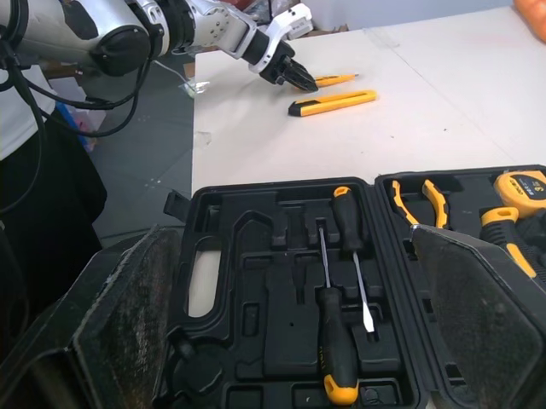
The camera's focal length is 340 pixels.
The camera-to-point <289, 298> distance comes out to 276 mm.
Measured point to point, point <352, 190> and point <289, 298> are 143 mm apart.
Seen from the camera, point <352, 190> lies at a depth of 358 mm.
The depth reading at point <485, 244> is 74 mm.
